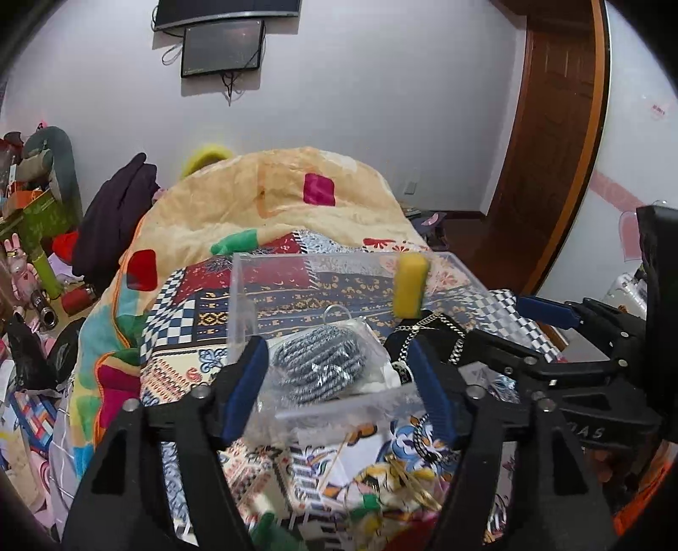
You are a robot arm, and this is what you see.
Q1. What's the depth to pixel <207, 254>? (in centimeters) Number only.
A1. 46.1

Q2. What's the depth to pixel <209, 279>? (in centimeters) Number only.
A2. 32.5

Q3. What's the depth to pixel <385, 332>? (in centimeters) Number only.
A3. 28.4

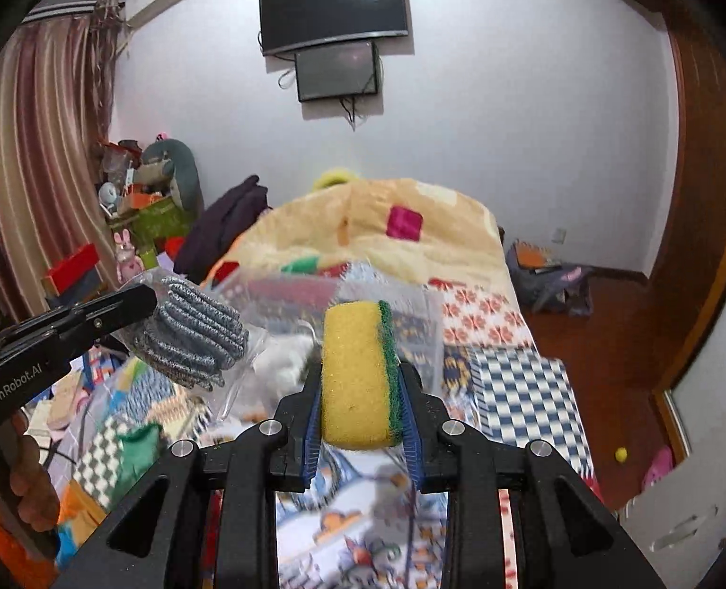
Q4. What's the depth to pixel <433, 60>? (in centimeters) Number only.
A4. 104.1

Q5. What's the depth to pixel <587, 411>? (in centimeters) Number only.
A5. 76.7

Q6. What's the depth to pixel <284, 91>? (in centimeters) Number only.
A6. 122.3

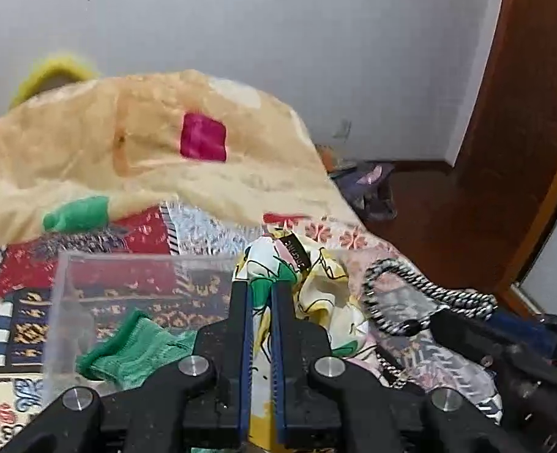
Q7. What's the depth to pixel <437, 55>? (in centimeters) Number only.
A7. 174.4

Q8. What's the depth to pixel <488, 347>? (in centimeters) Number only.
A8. 13.5

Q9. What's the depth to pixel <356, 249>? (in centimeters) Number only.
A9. 53.6

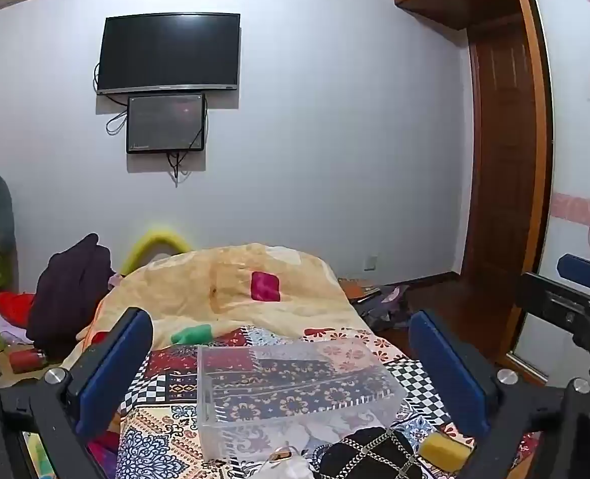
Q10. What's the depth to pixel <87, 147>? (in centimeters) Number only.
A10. 128.3

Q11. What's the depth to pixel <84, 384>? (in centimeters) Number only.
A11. 6.6

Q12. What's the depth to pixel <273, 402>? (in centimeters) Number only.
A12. 41.7

